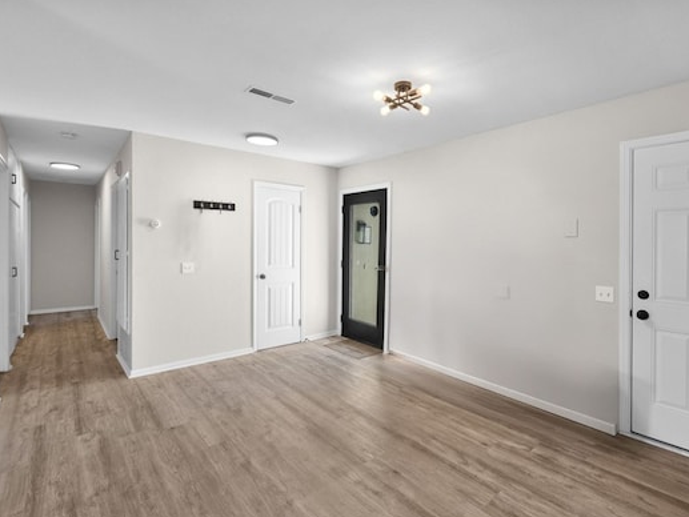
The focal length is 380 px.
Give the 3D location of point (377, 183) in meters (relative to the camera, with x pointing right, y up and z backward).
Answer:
(0.44, 0.97, -4.89)

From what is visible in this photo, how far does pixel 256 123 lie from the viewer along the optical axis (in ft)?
11.7

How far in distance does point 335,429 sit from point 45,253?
743 centimetres

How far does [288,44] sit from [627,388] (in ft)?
10.7

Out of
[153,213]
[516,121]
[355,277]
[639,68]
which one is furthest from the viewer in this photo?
[355,277]

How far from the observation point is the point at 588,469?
228 cm

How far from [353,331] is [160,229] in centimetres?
280

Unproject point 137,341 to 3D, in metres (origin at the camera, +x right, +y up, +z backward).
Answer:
(-2.13, -0.86, -3.99)

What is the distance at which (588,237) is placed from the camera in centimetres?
289

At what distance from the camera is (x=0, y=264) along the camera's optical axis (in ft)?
12.6

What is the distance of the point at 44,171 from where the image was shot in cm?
634

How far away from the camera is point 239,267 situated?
15.4 ft

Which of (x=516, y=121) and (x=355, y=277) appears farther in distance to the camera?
(x=355, y=277)

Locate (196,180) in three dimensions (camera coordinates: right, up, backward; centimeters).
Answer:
(-167, 88, -438)

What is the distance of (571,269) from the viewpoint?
118 inches

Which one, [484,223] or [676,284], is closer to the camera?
[676,284]

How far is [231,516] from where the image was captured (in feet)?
6.40

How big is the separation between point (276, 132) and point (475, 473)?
3369mm

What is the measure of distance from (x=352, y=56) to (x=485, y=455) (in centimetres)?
266

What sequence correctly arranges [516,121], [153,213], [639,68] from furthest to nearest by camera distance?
1. [153,213]
2. [516,121]
3. [639,68]

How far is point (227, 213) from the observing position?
4595 millimetres

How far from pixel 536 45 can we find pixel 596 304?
1943 mm

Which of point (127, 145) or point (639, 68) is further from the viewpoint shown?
point (127, 145)
